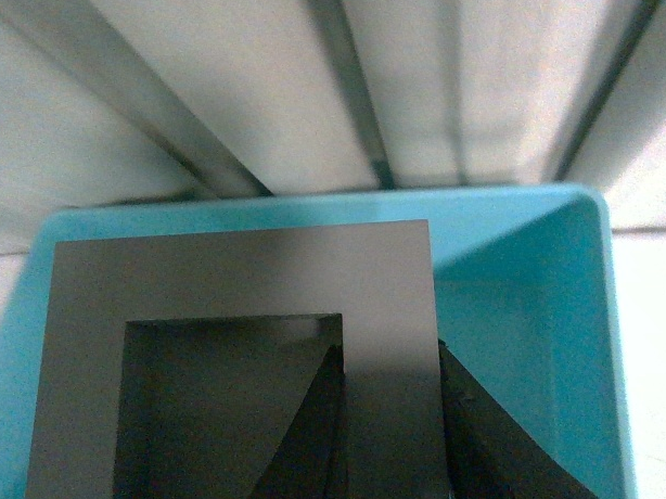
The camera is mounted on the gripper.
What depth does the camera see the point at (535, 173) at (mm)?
Around 192 millimeters.
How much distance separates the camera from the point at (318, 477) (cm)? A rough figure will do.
Around 6 centimeters.
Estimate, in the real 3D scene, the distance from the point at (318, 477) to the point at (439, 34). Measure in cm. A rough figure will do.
Around 12 centimeters.
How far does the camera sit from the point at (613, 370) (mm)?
Around 146 millimeters.
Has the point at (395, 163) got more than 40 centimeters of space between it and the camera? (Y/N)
N.
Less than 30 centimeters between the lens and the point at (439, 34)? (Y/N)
Y.
